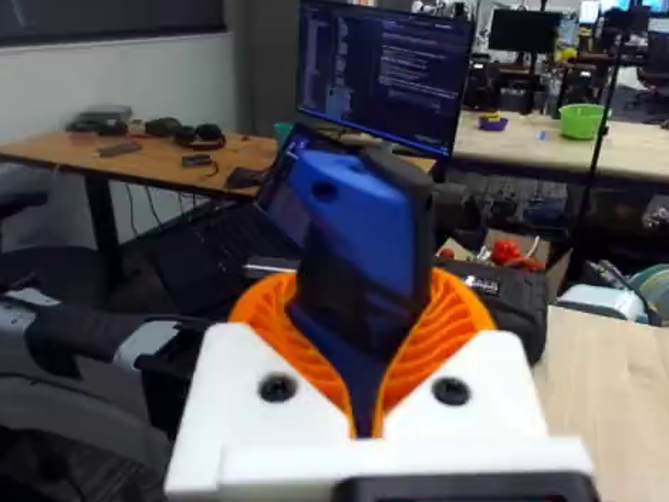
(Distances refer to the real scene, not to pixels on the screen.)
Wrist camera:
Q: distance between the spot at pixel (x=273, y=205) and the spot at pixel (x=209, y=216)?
15.4 centimetres or so.
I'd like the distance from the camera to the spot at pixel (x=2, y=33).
It's roughly 201.3 centimetres from the lens.
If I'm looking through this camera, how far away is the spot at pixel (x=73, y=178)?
The depth is 241.9 centimetres.
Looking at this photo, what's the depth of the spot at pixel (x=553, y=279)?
It's 98.3 centimetres away.
